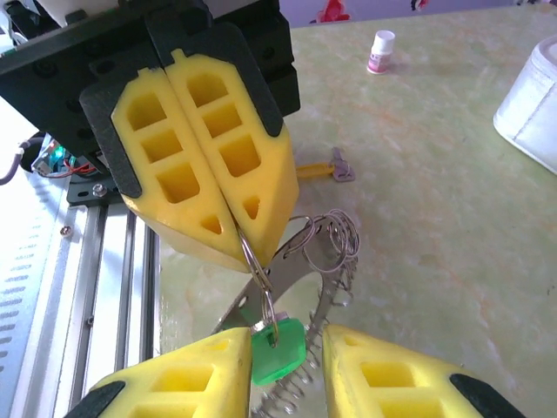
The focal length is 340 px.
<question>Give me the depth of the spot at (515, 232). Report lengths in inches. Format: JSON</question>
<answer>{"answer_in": 12.9}</answer>
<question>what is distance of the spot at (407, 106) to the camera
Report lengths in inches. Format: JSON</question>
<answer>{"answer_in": 17.3}</answer>
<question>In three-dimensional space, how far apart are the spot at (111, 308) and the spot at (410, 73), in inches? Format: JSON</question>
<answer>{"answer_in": 18.8}</answer>
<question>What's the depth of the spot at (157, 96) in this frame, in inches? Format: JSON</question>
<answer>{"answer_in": 3.9}</answer>
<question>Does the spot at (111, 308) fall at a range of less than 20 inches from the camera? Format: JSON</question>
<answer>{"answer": true}</answer>
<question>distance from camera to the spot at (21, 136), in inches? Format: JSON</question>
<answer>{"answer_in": 16.3}</answer>
